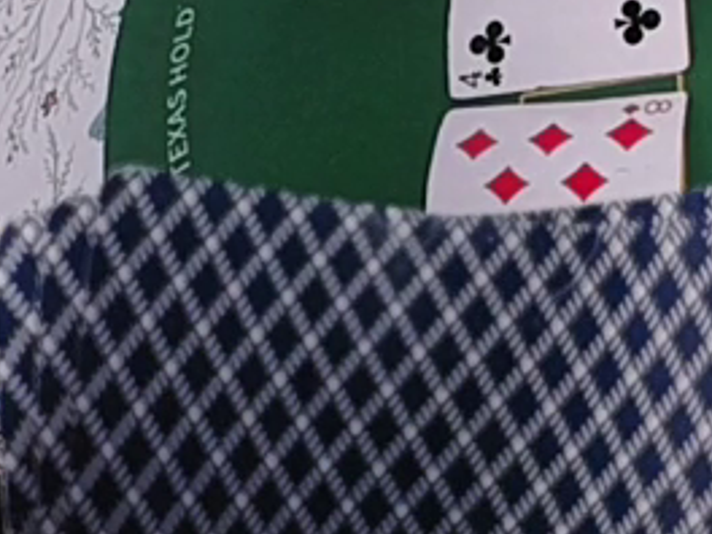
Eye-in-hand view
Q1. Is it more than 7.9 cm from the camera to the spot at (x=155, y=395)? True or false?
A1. false

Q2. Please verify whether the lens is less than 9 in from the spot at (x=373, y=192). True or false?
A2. false

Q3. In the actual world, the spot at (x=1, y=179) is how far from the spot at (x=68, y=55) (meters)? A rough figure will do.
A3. 0.08

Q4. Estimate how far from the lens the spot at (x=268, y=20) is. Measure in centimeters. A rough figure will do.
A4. 37

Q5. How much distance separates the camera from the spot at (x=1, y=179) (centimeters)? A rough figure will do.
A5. 47

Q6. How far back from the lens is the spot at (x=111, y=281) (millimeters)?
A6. 59

